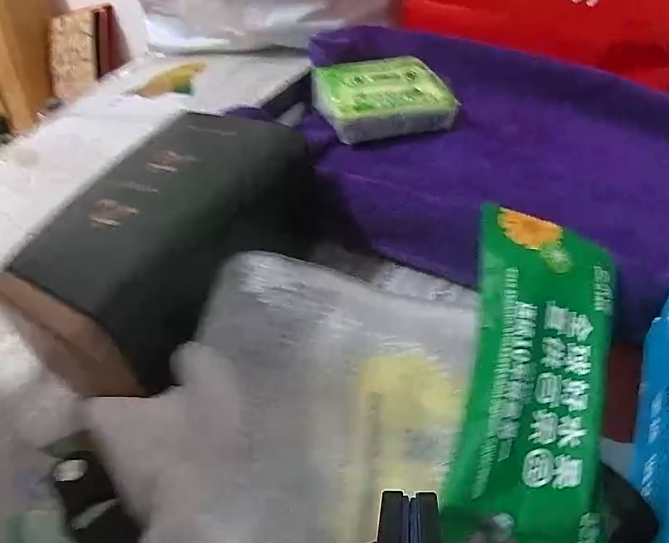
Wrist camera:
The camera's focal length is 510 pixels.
Determine whether the surface at (424, 441) is located at a distance greater than 73 millimeters from the camera. Answer: Yes.
Determine whether the surface at (193, 394) is located at a distance greater than 200 millimeters from the camera. Answer: No.
Determine whether the surface at (239, 430) is located at a distance greater than 100 millimeters from the camera. Answer: Yes.
Determine whether the surface at (634, 384) is located at a distance greater than 330 millimeters from the camera. Answer: No.
Determine whether the surface at (438, 110) is located at a distance greater than 520 millimeters from the camera. Answer: No.
